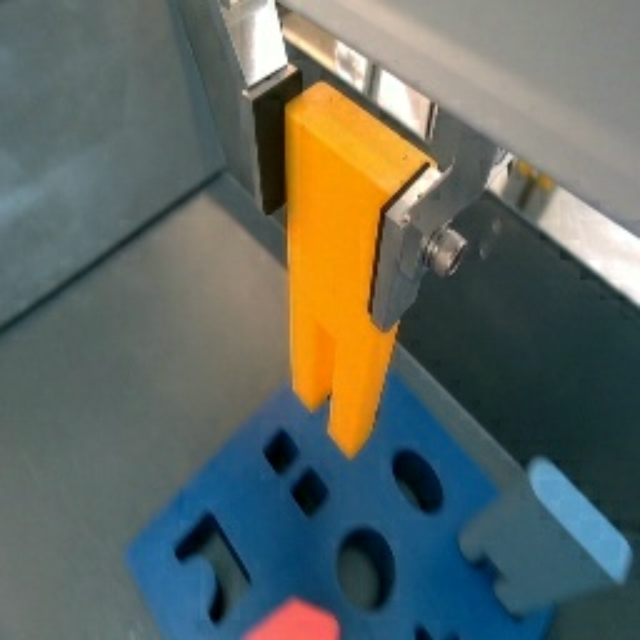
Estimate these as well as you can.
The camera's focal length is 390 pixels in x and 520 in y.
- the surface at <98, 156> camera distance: 43.3 cm
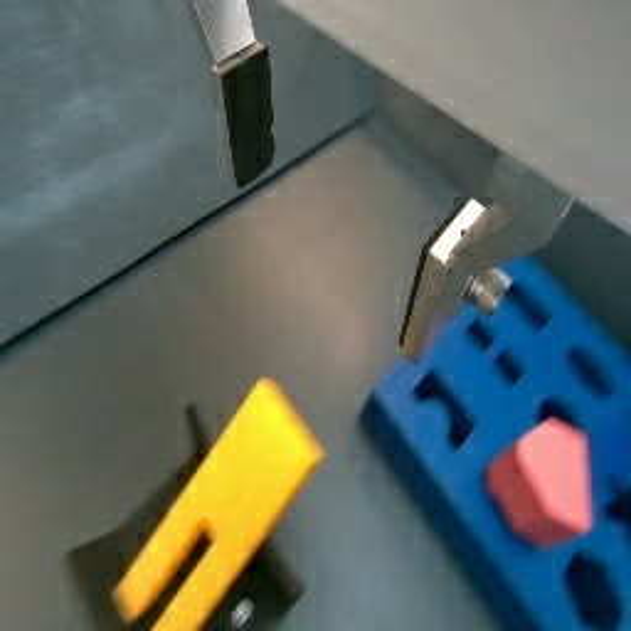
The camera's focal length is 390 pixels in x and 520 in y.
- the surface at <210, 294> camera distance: 39.9 cm
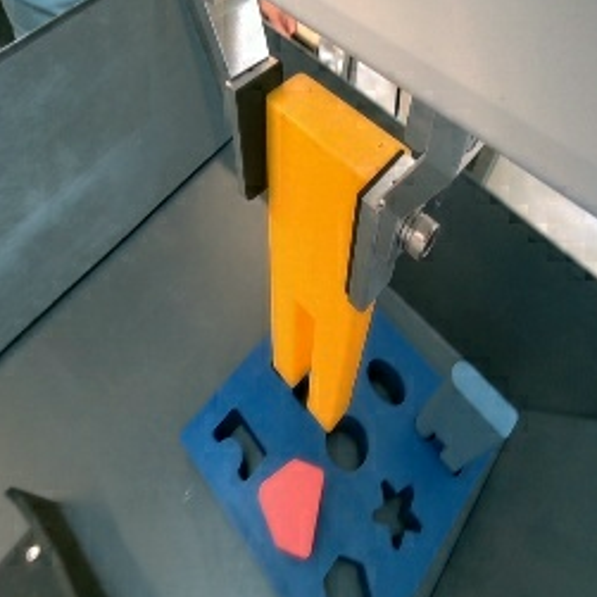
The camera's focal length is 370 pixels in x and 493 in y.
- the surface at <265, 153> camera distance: 15.0 cm
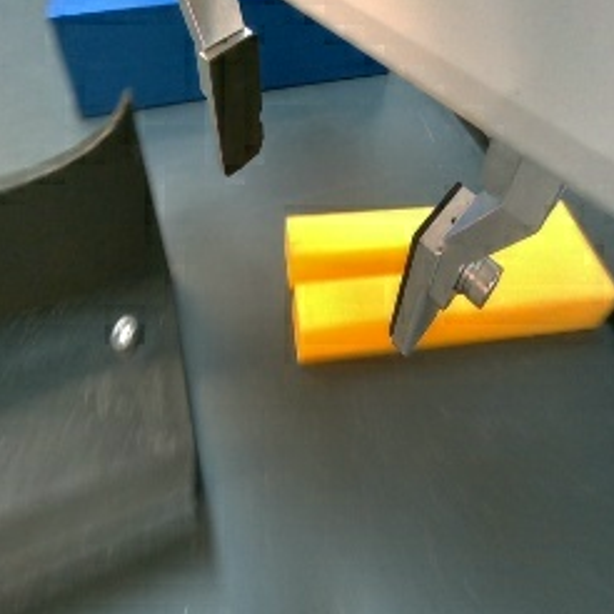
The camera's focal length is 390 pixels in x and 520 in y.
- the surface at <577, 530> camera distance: 14.9 cm
